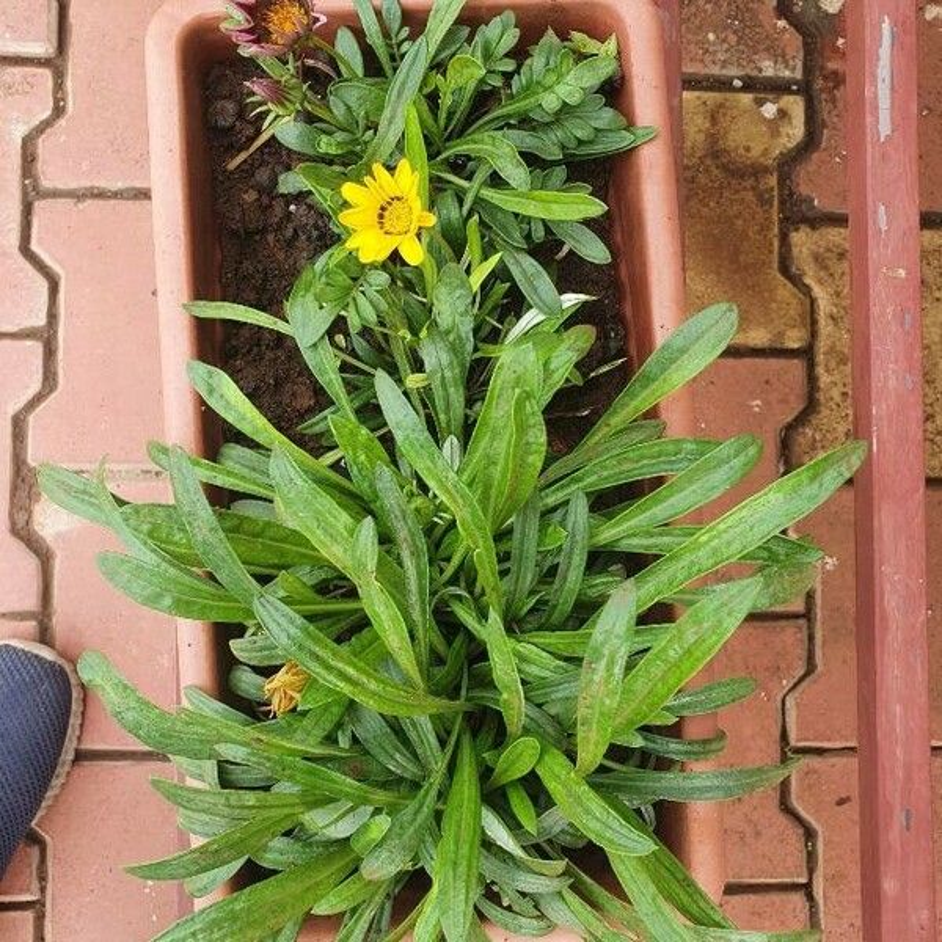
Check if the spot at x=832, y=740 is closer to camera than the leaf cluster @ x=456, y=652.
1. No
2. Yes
1
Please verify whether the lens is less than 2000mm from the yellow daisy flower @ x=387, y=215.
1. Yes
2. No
1
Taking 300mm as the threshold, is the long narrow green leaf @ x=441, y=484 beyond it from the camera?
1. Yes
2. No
1
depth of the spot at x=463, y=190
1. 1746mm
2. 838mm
2
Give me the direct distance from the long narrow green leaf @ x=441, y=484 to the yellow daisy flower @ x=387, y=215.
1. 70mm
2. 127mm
2
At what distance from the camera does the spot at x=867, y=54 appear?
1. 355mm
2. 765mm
2
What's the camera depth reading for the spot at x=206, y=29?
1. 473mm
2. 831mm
2
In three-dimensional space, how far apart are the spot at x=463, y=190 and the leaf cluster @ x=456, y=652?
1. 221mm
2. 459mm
1
